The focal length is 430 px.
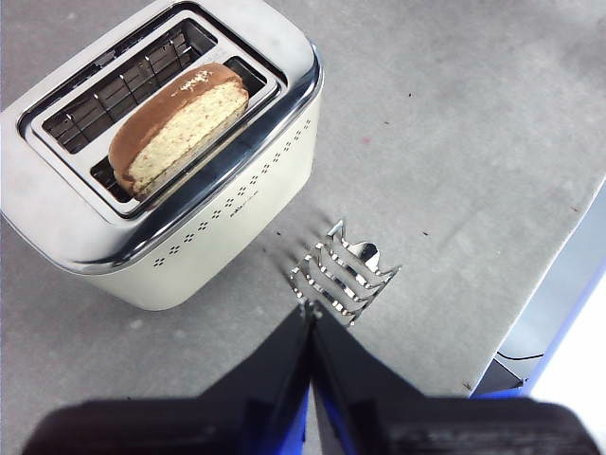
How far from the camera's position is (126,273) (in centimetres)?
29.7

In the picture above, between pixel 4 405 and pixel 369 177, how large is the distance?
1.447 feet

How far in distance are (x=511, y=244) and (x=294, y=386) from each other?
1.500 ft

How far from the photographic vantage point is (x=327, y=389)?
9.3cm

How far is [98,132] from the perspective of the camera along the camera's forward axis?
0.345 meters

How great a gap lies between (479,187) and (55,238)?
0.436 metres

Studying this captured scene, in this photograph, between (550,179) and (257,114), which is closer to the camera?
(257,114)

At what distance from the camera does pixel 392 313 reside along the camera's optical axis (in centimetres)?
45.7

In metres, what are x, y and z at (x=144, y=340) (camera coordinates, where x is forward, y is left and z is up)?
(0.436, 0.167, -0.114)

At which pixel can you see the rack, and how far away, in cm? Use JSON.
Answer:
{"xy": [342, 273], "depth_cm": 46.8}

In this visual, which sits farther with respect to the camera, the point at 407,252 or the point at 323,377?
the point at 407,252

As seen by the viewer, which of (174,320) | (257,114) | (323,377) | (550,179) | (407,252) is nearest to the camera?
(323,377)

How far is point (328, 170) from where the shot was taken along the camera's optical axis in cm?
51.0

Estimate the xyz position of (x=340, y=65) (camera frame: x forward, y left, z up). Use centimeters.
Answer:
(56.1, -3.9, 21.1)

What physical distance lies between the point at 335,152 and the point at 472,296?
8.92 inches

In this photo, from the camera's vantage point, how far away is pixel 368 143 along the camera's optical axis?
524 mm

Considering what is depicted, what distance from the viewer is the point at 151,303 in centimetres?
39.2

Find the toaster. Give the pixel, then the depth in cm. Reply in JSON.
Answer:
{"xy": [180, 179], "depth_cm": 29.7}

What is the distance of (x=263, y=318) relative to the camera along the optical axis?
448mm
